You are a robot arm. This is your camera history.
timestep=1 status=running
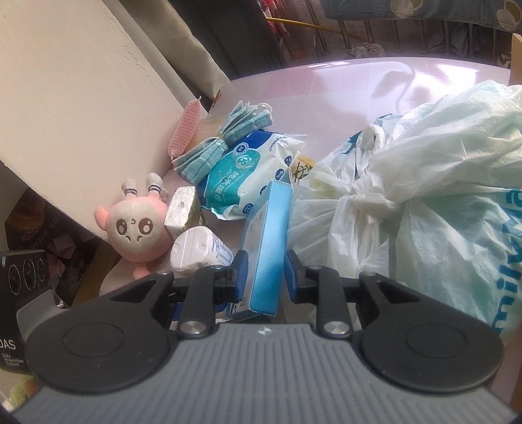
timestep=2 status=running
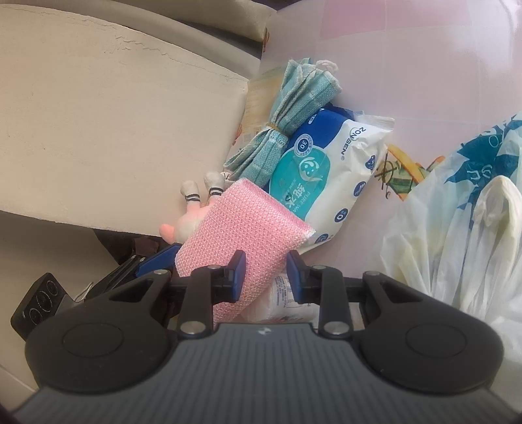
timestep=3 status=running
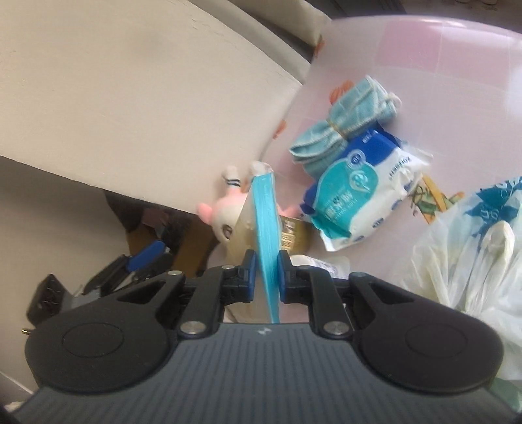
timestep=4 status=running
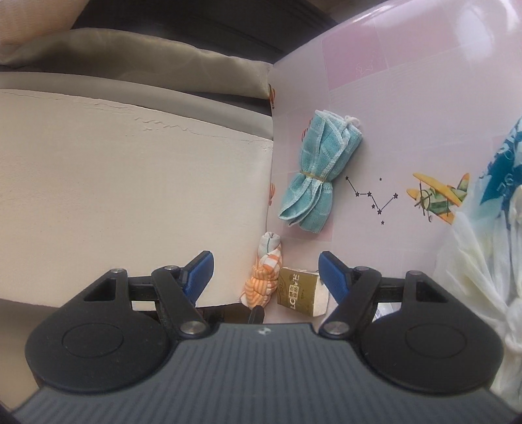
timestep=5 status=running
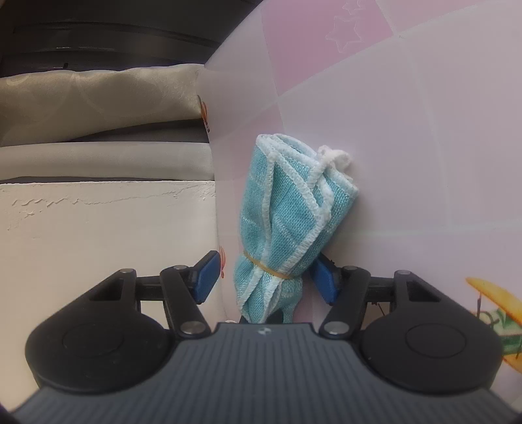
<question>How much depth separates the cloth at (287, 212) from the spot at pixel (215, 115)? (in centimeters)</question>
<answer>14.2 cm</answer>
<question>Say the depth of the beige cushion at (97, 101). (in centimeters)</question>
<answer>18.0 cm</answer>
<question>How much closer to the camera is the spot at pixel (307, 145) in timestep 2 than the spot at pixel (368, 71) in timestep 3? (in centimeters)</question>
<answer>6.7 cm</answer>
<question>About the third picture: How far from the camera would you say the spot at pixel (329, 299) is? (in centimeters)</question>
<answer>7.0 cm</answer>
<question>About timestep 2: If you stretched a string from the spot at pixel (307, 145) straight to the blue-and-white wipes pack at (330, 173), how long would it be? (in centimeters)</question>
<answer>3.8 cm</answer>
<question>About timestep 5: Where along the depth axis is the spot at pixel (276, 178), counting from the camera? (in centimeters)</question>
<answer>11.2 cm</answer>
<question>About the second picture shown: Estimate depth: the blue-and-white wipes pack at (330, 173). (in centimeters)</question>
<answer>19.1 cm</answer>
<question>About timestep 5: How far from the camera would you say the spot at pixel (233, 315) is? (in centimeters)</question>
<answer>25.5 cm</answer>
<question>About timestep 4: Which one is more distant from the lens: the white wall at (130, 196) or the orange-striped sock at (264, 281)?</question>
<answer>the orange-striped sock</answer>
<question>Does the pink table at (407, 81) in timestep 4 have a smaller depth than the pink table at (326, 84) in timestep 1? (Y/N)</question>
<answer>Y</answer>
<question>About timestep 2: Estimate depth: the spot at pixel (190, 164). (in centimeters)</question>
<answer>35.5 cm</answer>
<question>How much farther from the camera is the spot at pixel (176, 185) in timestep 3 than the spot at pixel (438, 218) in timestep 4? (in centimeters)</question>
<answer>17.5 cm</answer>
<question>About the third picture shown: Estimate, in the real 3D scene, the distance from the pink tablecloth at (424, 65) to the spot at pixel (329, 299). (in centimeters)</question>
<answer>30.5 cm</answer>
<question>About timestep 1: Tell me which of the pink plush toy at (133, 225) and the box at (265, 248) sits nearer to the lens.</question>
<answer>the box</answer>
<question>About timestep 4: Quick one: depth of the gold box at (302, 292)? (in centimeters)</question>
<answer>28.5 cm</answer>
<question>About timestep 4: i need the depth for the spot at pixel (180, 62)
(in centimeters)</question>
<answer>29.3 cm</answer>
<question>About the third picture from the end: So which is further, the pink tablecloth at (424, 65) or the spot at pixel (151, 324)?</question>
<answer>the pink tablecloth at (424, 65)</answer>
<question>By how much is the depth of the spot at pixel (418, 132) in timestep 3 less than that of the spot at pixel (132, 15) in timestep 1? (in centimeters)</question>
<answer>6.0 cm</answer>
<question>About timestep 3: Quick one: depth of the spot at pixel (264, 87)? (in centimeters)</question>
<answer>36.8 cm</answer>
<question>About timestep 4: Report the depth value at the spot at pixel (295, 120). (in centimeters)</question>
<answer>36.3 cm</answer>
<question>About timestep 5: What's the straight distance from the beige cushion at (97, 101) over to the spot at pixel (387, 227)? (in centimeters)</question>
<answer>26.1 cm</answer>
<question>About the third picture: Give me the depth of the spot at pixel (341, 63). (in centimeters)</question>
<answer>31.8 cm</answer>
